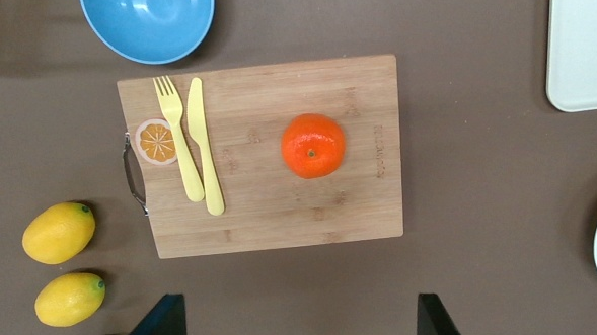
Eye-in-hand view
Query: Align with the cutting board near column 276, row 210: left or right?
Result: left
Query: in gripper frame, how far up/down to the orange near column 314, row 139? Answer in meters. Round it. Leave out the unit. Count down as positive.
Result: -0.06
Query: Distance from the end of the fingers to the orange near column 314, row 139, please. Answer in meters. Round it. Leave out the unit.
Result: 0.27
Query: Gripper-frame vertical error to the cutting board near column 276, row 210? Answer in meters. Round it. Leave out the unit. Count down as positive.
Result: 0.04
